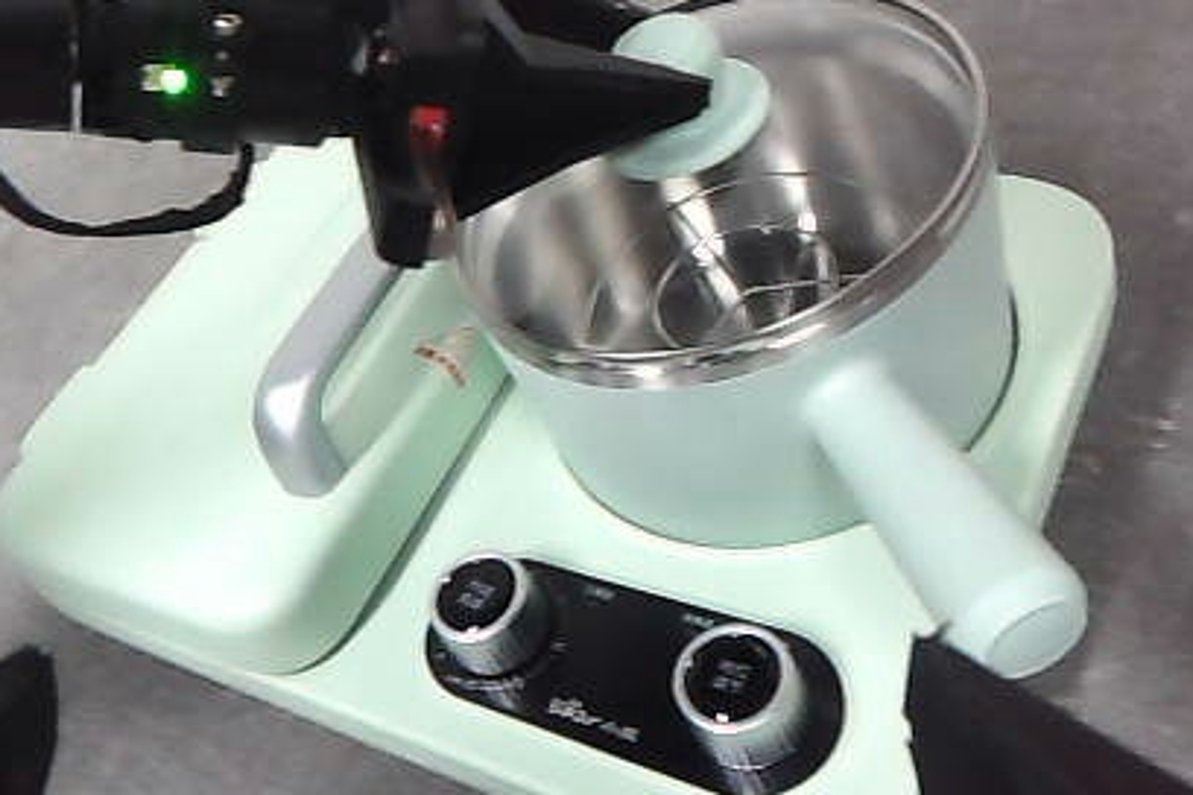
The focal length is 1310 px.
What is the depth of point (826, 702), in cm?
35.3
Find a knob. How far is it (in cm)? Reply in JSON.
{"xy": [738, 688], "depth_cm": 35.1}
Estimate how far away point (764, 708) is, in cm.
34.5
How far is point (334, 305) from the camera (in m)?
0.439
